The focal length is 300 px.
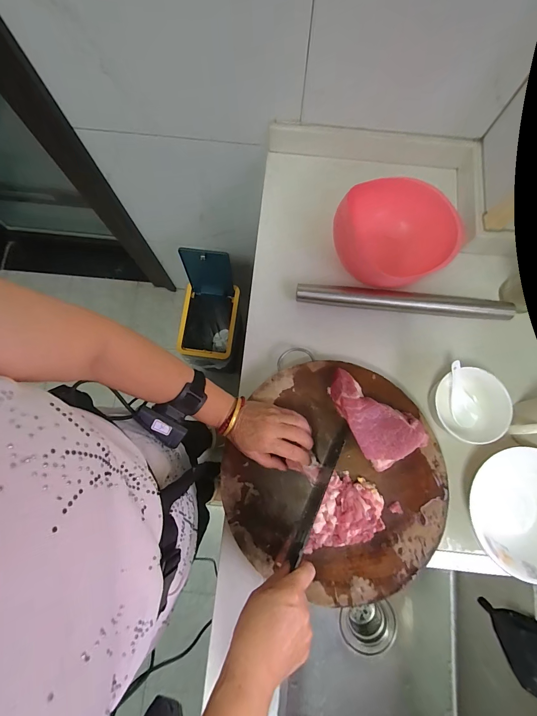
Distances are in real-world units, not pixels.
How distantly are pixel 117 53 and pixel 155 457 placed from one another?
665 mm

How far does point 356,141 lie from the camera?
0.60 m

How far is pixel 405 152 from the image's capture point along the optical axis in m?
0.60

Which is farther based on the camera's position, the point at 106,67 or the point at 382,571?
the point at 106,67

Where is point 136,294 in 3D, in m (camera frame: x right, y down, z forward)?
(-0.597, -0.284, 1.371)

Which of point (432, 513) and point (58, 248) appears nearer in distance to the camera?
point (432, 513)

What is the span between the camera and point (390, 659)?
62.0 cm

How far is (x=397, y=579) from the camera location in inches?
16.86

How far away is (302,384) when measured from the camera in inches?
19.18

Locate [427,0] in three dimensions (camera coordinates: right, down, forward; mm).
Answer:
(228, -514, 437)

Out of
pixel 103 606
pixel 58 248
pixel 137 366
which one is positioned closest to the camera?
pixel 103 606

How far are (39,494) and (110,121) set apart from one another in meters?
0.75

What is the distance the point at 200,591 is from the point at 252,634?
105.1cm

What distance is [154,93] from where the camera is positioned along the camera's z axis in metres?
0.58

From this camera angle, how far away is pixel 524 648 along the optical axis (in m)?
0.44

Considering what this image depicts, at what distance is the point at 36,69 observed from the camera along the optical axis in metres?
0.55

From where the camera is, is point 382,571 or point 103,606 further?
point 382,571

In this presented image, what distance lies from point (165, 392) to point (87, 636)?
237mm

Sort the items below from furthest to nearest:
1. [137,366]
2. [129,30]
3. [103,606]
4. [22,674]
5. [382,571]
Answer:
1. [129,30]
2. [382,571]
3. [137,366]
4. [103,606]
5. [22,674]

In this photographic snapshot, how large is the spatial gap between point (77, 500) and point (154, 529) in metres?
0.10

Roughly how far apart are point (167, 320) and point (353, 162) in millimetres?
948

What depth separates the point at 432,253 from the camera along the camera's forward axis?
55.5 centimetres

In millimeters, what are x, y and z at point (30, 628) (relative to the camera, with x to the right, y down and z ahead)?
(-119, 135, 152)
